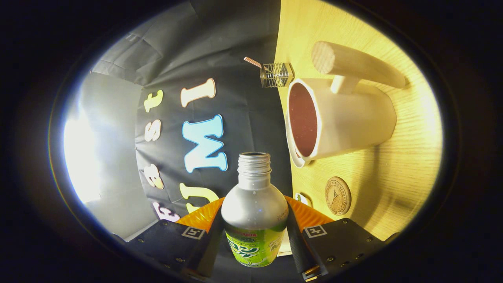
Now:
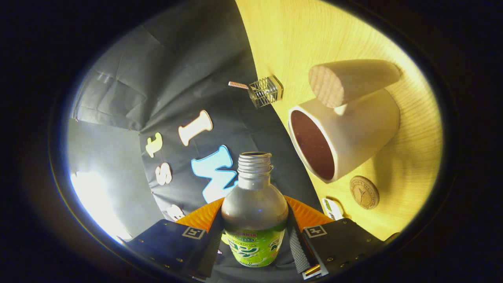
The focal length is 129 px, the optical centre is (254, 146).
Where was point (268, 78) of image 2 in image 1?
[283, 64]
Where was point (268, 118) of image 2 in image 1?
[270, 101]
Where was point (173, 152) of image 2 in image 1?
[169, 110]
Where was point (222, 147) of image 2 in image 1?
[218, 116]
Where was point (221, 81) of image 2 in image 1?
[237, 57]
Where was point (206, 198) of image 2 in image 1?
[186, 163]
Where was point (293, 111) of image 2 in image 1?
[294, 84]
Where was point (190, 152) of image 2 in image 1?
[185, 114]
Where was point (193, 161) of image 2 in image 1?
[185, 123]
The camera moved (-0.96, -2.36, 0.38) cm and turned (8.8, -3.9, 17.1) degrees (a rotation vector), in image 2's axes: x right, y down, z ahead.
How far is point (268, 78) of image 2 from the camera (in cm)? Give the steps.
In image 1: (283, 64)
Lens distortion: too large to triangulate
Estimated depth ~ 40.8 cm
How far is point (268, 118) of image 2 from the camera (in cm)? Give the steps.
In image 1: (270, 101)
Lens distortion: too large to triangulate
Estimated depth ~ 71.0 cm
